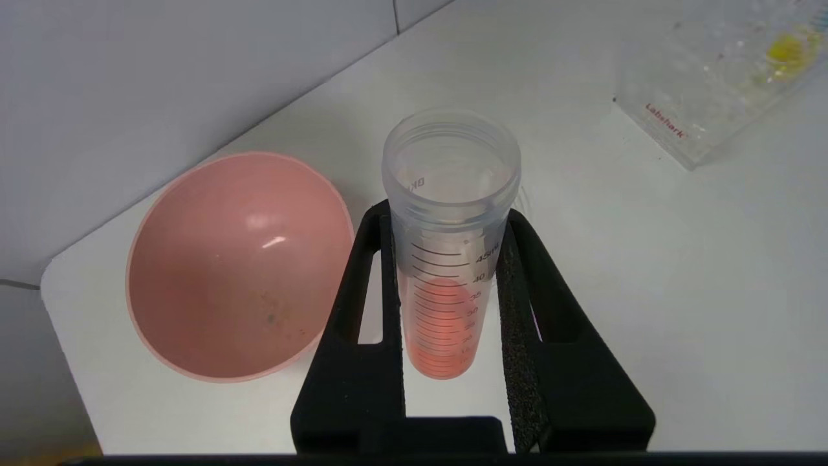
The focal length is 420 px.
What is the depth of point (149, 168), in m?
0.347
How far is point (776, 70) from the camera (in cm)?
32.6
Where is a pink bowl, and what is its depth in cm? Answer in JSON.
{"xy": [242, 241], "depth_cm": 33.0}
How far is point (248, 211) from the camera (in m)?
0.325
